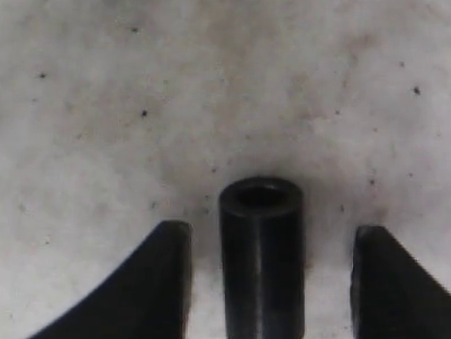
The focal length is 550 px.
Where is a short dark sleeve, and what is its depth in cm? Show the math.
Location: (263, 268)
Endpoints: (222, 268), (303, 266)
Size in pixels = sqrt((303 - 222)^2 + (268 - 266)^2) = 81 px
True size ≈ 1.7 cm
Depth = focal length * true size / size in pixels = 550 * 1.7 / 81 = 11.5 cm
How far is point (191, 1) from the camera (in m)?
0.112
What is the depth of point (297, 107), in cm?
11.9
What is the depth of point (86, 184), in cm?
12.2
